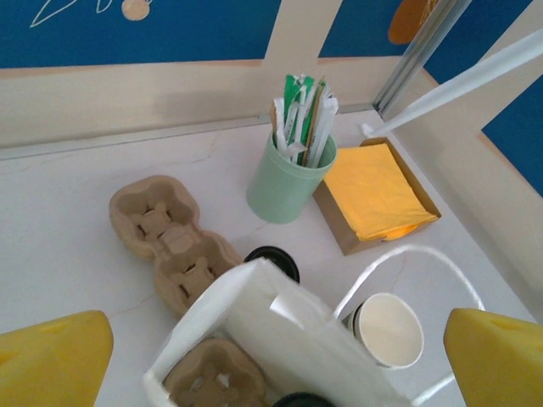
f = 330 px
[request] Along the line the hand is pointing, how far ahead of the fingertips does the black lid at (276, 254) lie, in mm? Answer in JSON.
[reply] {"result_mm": 352}
